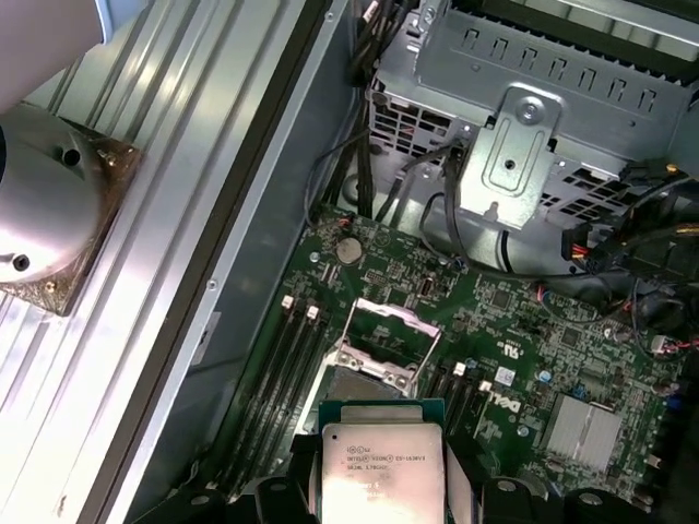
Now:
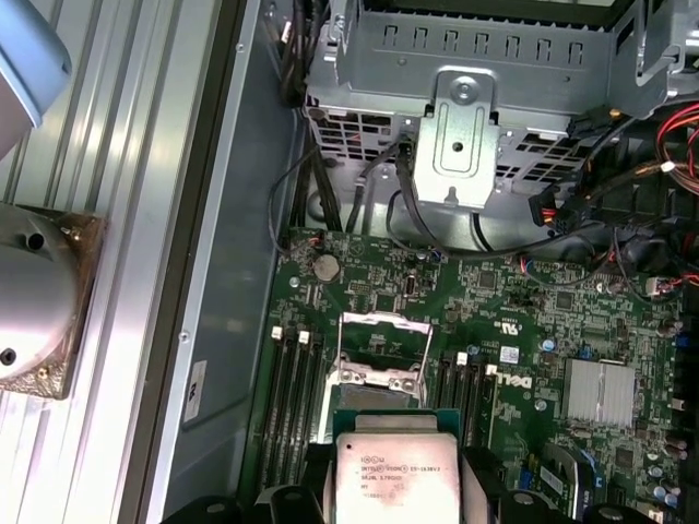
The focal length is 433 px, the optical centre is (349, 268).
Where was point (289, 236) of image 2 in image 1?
[320, 211]
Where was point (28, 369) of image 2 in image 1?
[37, 279]
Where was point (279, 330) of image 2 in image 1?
[290, 299]
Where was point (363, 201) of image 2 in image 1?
[398, 194]
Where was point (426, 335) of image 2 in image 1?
[432, 338]
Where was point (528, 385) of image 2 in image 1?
[515, 409]
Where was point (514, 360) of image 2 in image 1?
[508, 383]
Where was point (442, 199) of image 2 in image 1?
[483, 211]
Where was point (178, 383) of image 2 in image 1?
[197, 327]
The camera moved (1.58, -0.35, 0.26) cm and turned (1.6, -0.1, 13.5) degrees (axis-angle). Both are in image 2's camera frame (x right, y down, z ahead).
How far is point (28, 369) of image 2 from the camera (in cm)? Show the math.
In image 1: (37, 279)
Lens distortion: small
Corrected for the turn = (37, 279) rotated by (-1.6, 0.1, -13.5) degrees = (50, 364)
Parallax in x = 50 − 28 = 22 px
Pixels from centre = 50 − 349 = -299 px
Depth = (focal length × move right − pixels from centre × move ahead) / parallax = (433 × 1.58 − (-299) × 0.26) / 22 = (684.14 − (-77.74)) / 22 = 761.88 / 22 = 34.6 cm
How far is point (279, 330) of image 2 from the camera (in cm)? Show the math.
In image 1: (290, 299)
Lens distortion: small
Corrected for the turn = (290, 299) rotated by (-1.6, 0.1, -13.5) degrees = (301, 324)
Parallax in x = 301 − 279 = 22 px
Pixels from centre = 301 − 349 = -48 px
Depth = (focal length × move right − pixels from centre × move ahead) / parallax = (433 × 1.58 − (-48) × 0.26) / 22 = (684.14 − (-12.48)) / 22 = 696.62 / 22 = 31.7 cm
